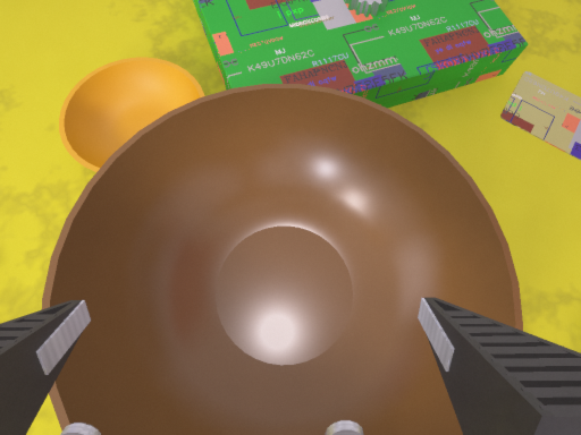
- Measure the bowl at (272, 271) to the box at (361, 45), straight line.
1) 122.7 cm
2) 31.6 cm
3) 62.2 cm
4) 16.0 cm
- 4)
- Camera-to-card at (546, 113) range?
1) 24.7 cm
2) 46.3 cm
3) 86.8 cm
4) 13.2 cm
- 1)
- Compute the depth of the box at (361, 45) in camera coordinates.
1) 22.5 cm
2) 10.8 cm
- 1)
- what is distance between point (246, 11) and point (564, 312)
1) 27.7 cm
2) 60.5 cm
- 1)
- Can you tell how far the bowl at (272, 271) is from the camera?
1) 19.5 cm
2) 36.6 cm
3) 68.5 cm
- 1)
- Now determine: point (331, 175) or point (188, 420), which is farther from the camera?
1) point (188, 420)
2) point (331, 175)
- 2)
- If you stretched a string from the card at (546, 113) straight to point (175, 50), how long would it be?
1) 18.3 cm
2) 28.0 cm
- 2)
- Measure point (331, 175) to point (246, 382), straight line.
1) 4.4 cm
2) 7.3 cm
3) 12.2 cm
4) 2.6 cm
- 3)
